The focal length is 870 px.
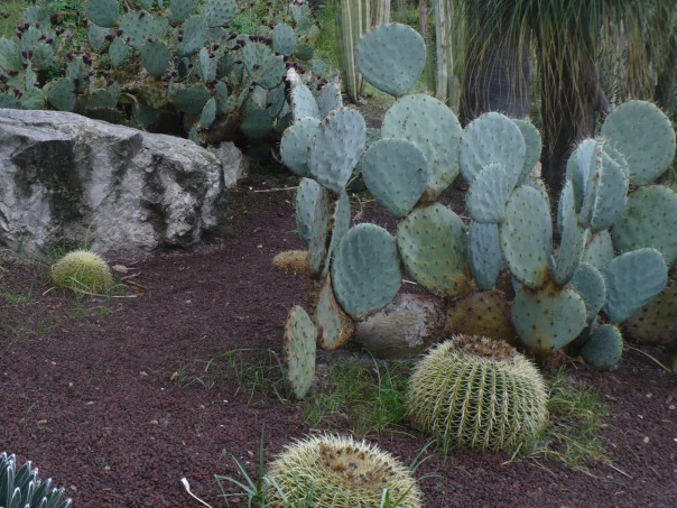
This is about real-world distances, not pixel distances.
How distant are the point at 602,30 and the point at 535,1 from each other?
0.43m

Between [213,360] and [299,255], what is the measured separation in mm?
1581

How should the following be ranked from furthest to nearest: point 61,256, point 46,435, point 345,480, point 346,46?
1. point 346,46
2. point 61,256
3. point 46,435
4. point 345,480

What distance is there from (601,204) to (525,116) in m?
2.58

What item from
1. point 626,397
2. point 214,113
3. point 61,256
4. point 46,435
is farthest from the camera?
point 214,113

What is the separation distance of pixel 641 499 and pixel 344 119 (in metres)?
1.86

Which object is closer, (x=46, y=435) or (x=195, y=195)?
(x=46, y=435)

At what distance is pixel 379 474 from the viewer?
8.63 ft

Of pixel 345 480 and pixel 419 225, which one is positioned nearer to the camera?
pixel 345 480

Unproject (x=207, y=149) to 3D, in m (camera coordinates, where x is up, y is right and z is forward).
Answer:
(0.79, -0.99, 6.53)

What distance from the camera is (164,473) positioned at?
293cm

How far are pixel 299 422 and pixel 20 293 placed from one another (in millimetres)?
1935

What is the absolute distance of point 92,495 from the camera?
2776 mm

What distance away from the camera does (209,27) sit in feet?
23.1

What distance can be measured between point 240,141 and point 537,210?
3.95 metres

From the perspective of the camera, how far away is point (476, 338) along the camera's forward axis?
11.4 ft

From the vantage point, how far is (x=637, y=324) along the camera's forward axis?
4.26m

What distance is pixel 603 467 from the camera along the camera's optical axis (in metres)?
3.38

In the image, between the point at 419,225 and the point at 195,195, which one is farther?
the point at 195,195

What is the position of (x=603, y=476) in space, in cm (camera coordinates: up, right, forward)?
(-84, 100, 332)

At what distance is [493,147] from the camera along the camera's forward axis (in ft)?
13.0

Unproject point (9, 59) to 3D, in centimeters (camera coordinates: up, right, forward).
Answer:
(139, -235, 613)

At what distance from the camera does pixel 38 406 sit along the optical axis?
3.32m
